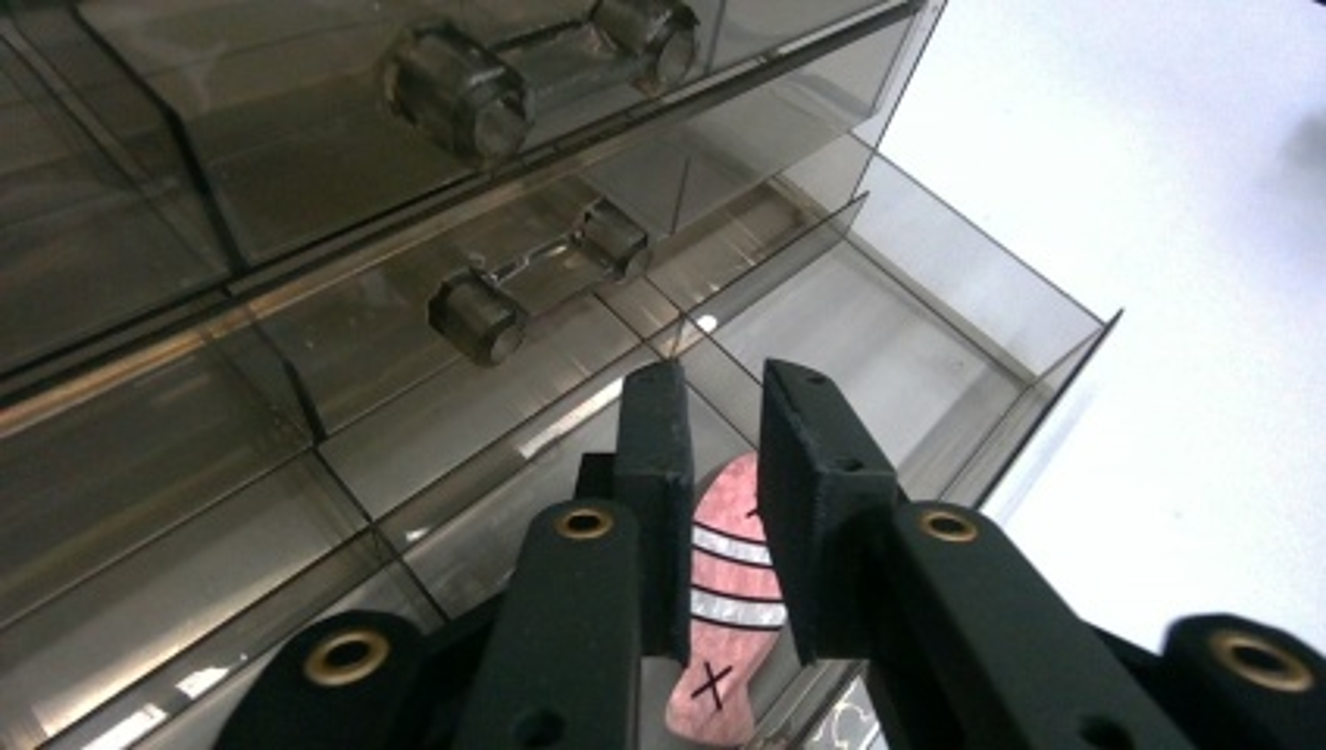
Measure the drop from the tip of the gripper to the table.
1.4 inches
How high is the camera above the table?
5.1 inches
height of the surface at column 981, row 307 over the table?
0.0 inches
